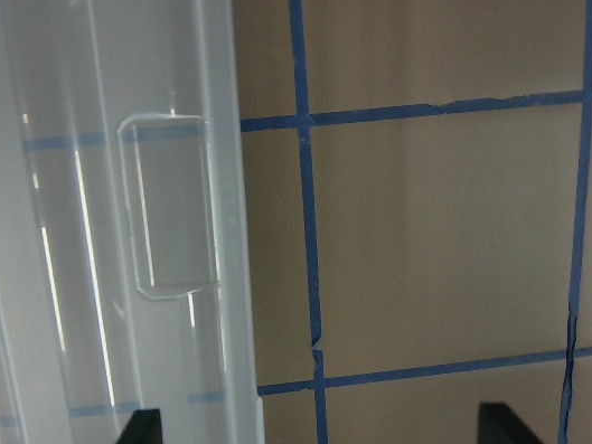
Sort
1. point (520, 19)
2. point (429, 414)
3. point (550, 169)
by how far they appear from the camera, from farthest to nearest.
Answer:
point (429, 414)
point (550, 169)
point (520, 19)

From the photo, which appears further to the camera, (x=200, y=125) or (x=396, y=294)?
(x=396, y=294)

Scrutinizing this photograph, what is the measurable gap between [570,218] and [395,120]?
7.22 inches

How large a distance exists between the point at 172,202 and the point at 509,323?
1.062 feet

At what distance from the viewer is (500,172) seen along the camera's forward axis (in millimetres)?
449

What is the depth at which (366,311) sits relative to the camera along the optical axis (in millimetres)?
467

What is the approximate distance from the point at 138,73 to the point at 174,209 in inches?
4.33

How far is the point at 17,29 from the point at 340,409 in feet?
1.38

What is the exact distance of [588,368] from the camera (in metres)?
0.51

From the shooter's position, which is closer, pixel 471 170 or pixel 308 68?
pixel 308 68

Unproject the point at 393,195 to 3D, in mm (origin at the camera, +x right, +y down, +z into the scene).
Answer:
(82, -23, 444)

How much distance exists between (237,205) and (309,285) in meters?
0.20

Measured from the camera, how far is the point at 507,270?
1.549ft

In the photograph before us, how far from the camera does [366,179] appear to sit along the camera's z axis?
0.44 meters

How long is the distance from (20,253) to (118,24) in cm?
20.0

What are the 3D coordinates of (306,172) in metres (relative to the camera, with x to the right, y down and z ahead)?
(0.008, -0.041, 0.431)

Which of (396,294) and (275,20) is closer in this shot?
(275,20)

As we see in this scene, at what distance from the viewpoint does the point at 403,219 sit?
450 mm

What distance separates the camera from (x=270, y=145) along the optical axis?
42.2cm

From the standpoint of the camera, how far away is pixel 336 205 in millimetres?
440

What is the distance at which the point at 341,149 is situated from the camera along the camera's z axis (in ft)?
1.41

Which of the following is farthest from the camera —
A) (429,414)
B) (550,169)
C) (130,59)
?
(429,414)

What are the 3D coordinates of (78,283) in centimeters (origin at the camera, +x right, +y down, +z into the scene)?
(-18.3, 5.2, 43.2)
